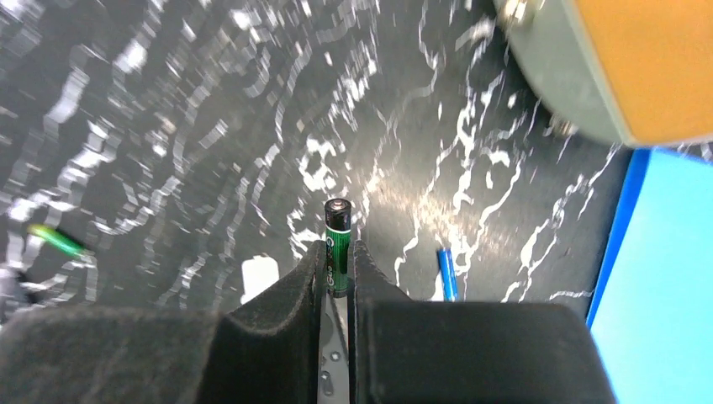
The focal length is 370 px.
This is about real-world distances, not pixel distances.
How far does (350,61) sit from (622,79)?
0.636ft

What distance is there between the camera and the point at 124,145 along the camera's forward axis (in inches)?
12.20

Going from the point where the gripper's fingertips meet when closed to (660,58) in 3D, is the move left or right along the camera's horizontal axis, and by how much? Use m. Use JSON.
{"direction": "right", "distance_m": 0.146}

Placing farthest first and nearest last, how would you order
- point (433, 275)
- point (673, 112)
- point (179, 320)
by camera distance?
point (433, 275), point (673, 112), point (179, 320)

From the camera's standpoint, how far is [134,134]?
1.017ft

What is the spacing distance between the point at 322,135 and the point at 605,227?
0.242 metres

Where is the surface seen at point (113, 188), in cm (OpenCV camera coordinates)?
(-20.8, -1.5, 30.9)

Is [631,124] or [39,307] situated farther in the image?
[39,307]

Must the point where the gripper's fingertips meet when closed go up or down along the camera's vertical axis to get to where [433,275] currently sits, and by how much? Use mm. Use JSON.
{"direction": "down", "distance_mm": 39}

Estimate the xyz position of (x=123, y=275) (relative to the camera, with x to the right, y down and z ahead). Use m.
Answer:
(-0.198, 0.059, 0.306)

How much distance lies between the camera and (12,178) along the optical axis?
0.312m

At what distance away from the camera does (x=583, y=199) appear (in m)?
0.293

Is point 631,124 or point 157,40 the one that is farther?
point 157,40

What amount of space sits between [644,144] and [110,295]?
39.6 cm

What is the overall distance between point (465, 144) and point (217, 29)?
0.761ft

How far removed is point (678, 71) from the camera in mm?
159

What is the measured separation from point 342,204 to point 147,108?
0.258 meters

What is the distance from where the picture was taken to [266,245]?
0.990ft

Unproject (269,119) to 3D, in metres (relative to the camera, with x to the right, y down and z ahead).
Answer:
(-0.074, -0.072, 0.306)

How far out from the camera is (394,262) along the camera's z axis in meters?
0.297

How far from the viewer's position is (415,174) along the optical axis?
0.983 feet

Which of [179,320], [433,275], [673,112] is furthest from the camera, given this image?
[433,275]

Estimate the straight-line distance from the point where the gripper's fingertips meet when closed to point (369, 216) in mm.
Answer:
152

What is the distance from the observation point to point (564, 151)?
0.295m

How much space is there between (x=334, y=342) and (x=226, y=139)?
189 millimetres

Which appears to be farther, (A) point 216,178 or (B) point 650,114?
(A) point 216,178

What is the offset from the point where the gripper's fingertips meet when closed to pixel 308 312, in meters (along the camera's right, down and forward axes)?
(-0.003, 0.006, -0.070)
